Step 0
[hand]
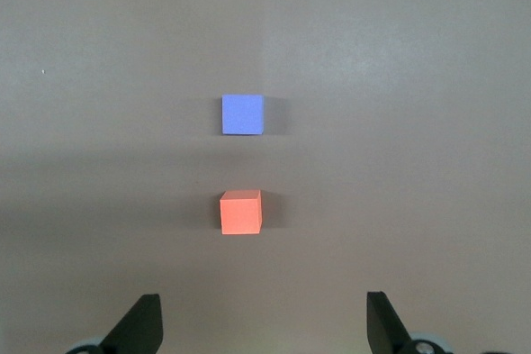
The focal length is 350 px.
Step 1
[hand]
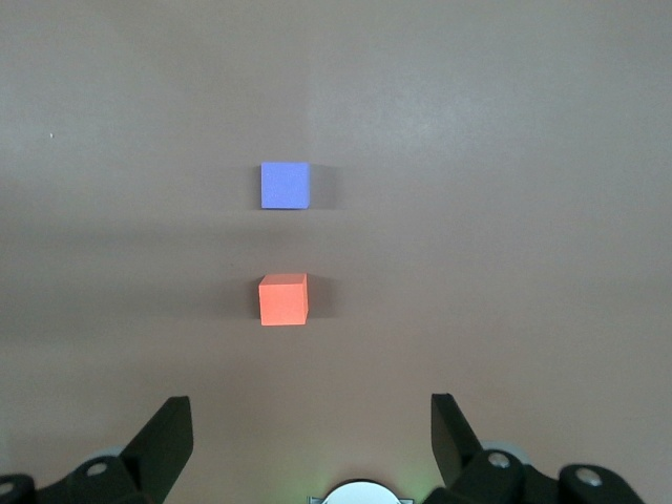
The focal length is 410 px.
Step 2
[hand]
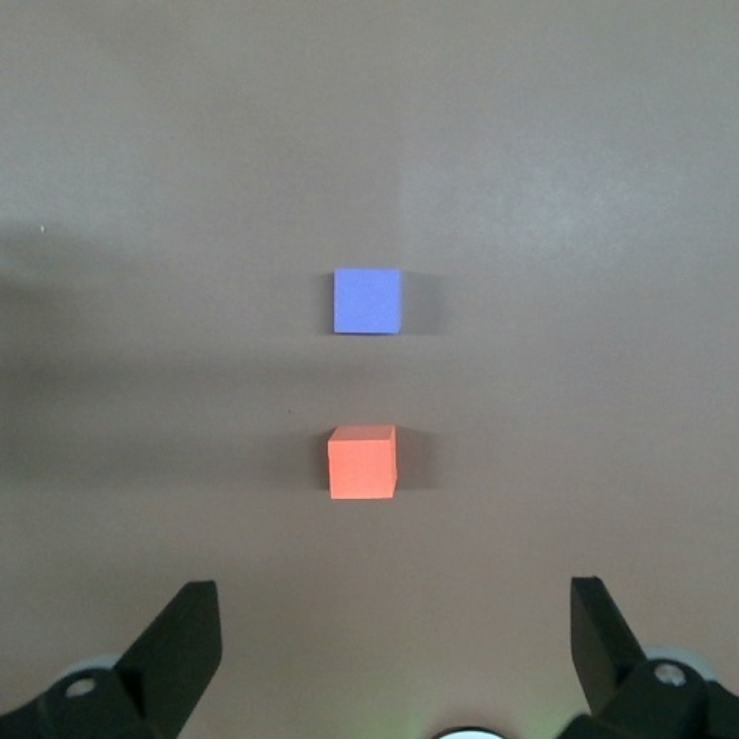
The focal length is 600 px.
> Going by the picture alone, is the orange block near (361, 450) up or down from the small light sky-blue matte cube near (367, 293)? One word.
Down.
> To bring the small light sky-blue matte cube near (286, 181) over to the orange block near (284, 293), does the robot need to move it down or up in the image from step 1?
Down.
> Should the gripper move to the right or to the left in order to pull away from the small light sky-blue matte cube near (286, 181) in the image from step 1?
Right.
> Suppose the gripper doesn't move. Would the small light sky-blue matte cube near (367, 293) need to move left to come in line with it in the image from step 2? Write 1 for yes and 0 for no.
0
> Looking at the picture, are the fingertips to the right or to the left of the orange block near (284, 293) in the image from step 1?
Right.
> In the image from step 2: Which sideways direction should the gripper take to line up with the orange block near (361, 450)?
Left.
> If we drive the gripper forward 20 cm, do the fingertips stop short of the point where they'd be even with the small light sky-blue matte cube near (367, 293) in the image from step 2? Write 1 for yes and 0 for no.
1
